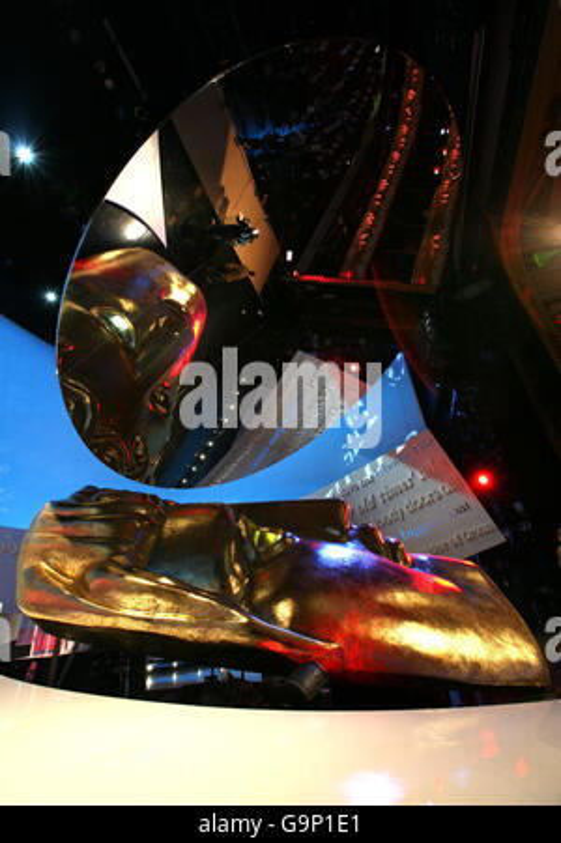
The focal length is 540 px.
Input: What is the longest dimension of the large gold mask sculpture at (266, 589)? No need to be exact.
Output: Roughly 9 feet
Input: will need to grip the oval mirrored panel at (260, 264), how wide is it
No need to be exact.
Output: Roughly 8 feet
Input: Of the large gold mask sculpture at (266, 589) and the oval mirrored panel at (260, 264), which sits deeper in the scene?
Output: The oval mirrored panel
